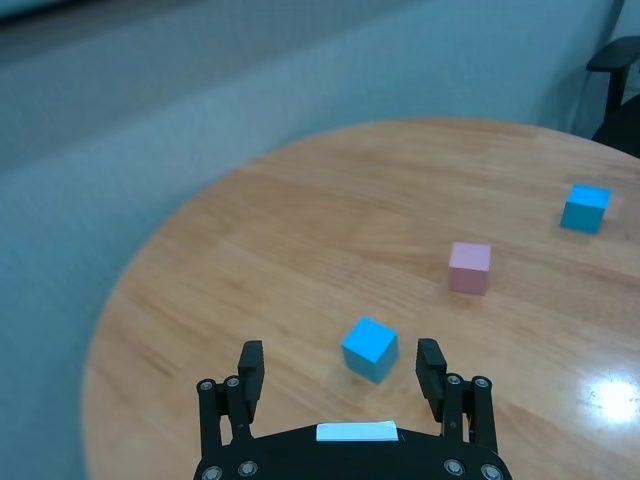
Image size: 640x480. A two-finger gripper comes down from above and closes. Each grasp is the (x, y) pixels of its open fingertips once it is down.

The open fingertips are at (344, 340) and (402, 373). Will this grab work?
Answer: Yes

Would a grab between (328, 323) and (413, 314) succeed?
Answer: No

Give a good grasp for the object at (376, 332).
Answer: [[332, 334], [420, 377]]

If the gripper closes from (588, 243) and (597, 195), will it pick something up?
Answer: Yes

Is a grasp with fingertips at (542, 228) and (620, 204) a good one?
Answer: Yes

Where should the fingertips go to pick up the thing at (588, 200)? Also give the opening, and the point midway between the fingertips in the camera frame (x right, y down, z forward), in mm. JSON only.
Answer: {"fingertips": [[551, 209], [616, 223]], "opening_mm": 52, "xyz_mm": [248, -26, 361]}

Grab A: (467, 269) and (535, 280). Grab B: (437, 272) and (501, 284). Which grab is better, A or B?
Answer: B

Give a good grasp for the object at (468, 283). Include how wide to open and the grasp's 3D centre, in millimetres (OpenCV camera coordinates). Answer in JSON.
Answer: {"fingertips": [[437, 271], [501, 279]], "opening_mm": 52, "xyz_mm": [131, 27, 335]}

